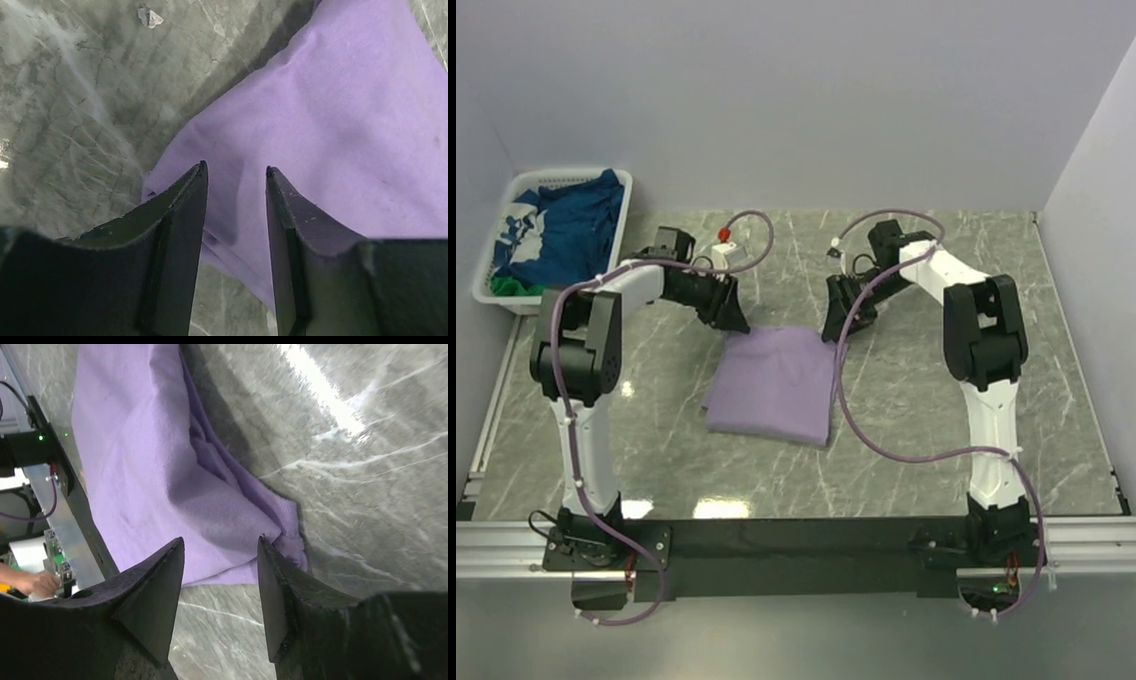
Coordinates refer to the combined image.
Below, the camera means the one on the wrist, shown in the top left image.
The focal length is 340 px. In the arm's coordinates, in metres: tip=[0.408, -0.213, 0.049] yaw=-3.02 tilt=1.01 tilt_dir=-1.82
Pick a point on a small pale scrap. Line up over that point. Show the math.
Small pale scrap: at (150, 15)
Spot straight below the gripper: (217, 169)
Error right in the picture ≈ -0.031 m
Error up in the picture ≈ 0.075 m
Picture right, in the arm's axes = (cos(yaw), sin(yaw)) = (cos(-3.02), sin(-3.02)) = (-0.993, -0.121)
Picture up, in the arm's axes = (-sin(yaw), cos(yaw)) = (0.121, -0.993)
Move = error right × picture right + error up × picture up = -0.031 × (-0.993, -0.121) + 0.075 × (0.121, -0.993) = (0.040, -0.071) m
Target = tip + move = (0.408, -0.213) + (0.040, -0.071) = (0.448, -0.284) m
Length of the move = √(0.040² + (-0.071)²) = 0.081 m
Already lined up (within 0.02 m)? 0.081 ≥ 0.02, so no
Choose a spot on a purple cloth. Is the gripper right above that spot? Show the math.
Purple cloth: at (371, 122)
Spot straight below the gripper: (217, 169)
Error right in the picture ≈ 0.082 m
Error up in the picture ≈ 0.026 m
Picture right, in the arm's axes = (cos(yaw), sin(yaw)) = (cos(-3.02), sin(-3.02)) = (-0.993, -0.121)
Picture up, in the arm's axes = (-sin(yaw), cos(yaw)) = (0.121, -0.993)
Move = error right × picture right + error up × picture up = 0.082 × (-0.993, -0.121) + 0.026 × (0.121, -0.993) = (-0.078, -0.036) m
Target = tip + move = (0.408, -0.213) + (-0.078, -0.036) = (0.330, -0.249) m
Length of the move = √((-0.078)² + (-0.036)²) = 0.086 m
Lined up (within 0.02 m)? 0.086 ≥ 0.02, so no
